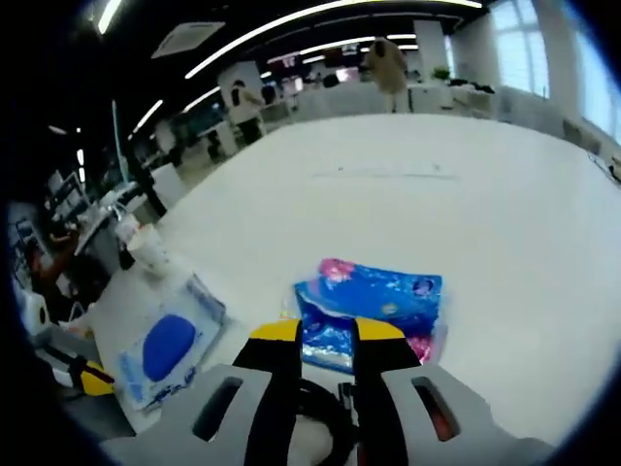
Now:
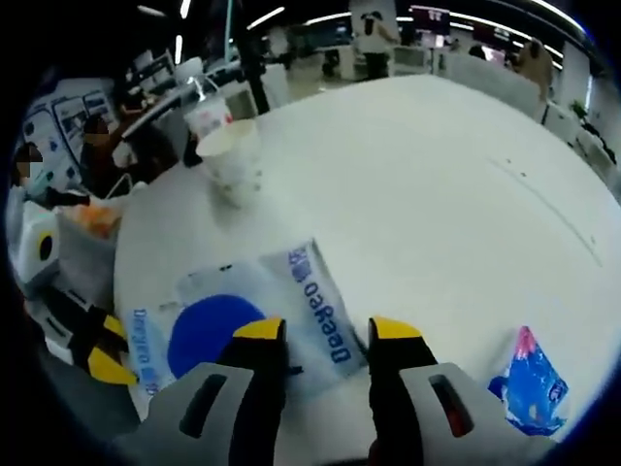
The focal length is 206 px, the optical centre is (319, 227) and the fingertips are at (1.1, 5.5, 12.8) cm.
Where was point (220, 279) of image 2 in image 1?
[160, 310]
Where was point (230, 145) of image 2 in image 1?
[143, 240]
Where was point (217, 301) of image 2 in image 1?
[161, 320]
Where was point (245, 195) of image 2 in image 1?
[161, 267]
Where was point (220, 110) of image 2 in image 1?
[132, 222]
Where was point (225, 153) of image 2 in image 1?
[142, 246]
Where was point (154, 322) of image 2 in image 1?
[132, 355]
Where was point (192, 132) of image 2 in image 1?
[121, 241]
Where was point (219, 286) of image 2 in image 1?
[161, 313]
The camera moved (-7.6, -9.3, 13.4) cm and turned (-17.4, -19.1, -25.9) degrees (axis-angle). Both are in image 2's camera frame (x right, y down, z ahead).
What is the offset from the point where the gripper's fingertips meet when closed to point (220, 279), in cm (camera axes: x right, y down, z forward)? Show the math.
Same point in image 1: (160, 310)
Lens distortion: noticeable, but triangulation still works here
Without the rotation = (160, 310) rotated by (17.4, 19.1, 25.9) degrees = (248, 189)
Disparity in y = 189 - 279 = -90 px
Pixels from centre = 189 - 227 = -38 px
Depth = (focal length × move down - pixels from centre × move ahead) / disparity = (206 × (-9.3) - (-38) × 13.4) / (-90) = (-1915.8 - (-509.2)) / (-90) = -1406.6 / (-90) = 15.6 cm
Right of the camera ≈ -8.3 cm
Down from the camera ≈ 4.4 cm
From the fingertips = (right, down, depth) - fingertips = (-8.3, 4.4, 15.6) - (1.1, 5.5, 12.8) = (-9.4, -1.1, 2.8) cm
Between the fingers? no
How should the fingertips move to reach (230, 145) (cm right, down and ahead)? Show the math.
Same point in image 1: (143, 240)
Lens distortion: too large to triangulate
Depth ≈ 16.0 cm
Right of the camera ≈ -7.9 cm
Down from the camera ≈ -7.3 cm
From the fingertips = (right, down, depth) - fingertips = (-7.9, -7.3, 16.0) - (1.1, 5.5, 12.8) = (-9.0, -12.8, 3.2) cm
Between the fingers? no
